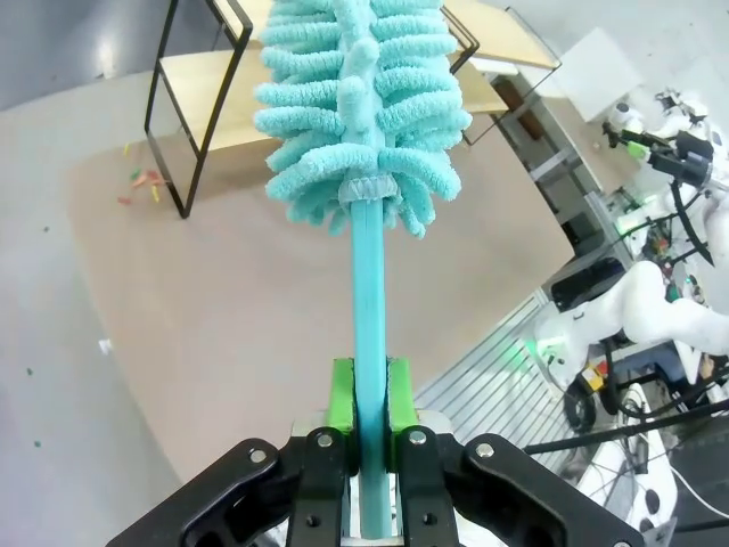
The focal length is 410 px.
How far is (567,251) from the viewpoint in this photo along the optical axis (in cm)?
115.9

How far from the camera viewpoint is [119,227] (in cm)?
54.4

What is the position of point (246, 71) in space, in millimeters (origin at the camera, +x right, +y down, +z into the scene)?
(-191, -329, 574)

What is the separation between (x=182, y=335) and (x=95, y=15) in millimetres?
2267

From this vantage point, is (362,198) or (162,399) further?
(162,399)

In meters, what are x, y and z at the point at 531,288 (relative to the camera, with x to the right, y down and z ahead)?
(0.410, 0.019, 0.992)

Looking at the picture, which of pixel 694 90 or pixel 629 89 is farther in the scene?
pixel 694 90

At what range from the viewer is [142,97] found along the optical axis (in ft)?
5.23

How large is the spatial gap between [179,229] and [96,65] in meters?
1.69

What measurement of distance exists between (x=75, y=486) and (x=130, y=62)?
6.157 feet

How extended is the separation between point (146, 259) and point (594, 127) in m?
2.46

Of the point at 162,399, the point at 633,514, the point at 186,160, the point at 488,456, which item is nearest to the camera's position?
the point at 488,456

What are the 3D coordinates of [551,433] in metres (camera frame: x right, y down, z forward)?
(0.519, 0.431, 1.042)

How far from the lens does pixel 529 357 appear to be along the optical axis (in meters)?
1.10

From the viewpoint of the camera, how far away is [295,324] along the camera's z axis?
25.23 inches

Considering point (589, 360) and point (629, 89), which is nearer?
point (589, 360)

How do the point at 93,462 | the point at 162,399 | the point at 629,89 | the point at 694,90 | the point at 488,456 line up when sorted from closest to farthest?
1. the point at 488,456
2. the point at 162,399
3. the point at 93,462
4. the point at 629,89
5. the point at 694,90

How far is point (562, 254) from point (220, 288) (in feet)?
3.16

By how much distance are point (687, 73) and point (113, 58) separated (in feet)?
12.61

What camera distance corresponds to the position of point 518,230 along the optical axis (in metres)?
1.06

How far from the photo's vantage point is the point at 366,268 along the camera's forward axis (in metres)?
0.12

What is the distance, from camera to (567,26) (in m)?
2.71

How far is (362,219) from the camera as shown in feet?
0.40
